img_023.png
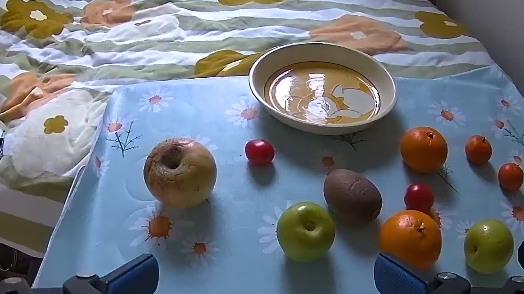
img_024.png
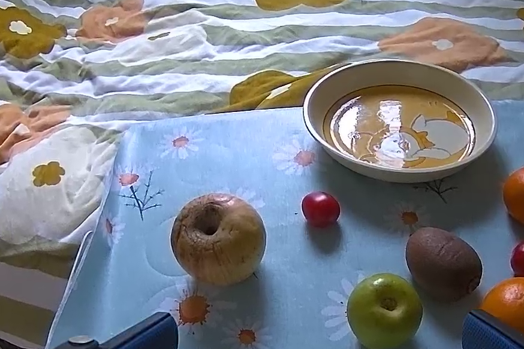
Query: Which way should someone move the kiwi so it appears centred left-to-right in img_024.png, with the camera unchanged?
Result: Left
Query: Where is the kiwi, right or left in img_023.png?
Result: Right
